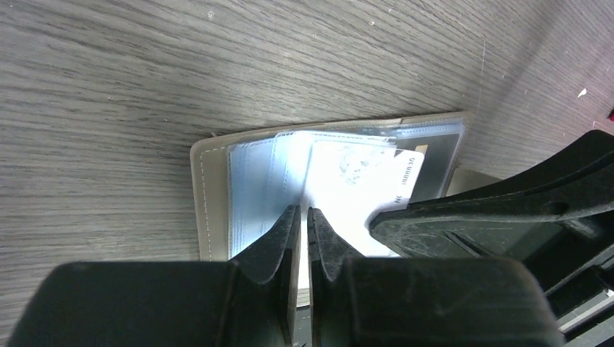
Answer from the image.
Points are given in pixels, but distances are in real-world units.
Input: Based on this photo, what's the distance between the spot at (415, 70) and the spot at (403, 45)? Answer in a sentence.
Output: The actual distance between the spot at (415, 70) and the spot at (403, 45) is close to 16 millimeters.
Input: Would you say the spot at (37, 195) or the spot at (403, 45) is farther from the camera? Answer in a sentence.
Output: Checking the spot at (37, 195) against the spot at (403, 45), the farther from the camera turns out to be the spot at (403, 45).
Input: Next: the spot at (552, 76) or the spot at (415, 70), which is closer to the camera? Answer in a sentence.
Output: Looking at the spot at (552, 76) and the spot at (415, 70), the camera sits closer to the spot at (415, 70).
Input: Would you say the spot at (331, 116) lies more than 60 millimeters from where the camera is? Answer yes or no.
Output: yes
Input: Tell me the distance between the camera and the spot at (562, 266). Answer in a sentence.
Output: The spot at (562, 266) has a depth from the camera of 137 millimeters.
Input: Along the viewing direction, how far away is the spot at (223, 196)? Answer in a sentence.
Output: The z-distance from the camera to the spot at (223, 196) is 129 millimeters.
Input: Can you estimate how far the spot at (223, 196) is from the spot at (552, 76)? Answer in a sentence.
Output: The real-world distance between the spot at (552, 76) and the spot at (223, 196) is approximately 230 millimeters.
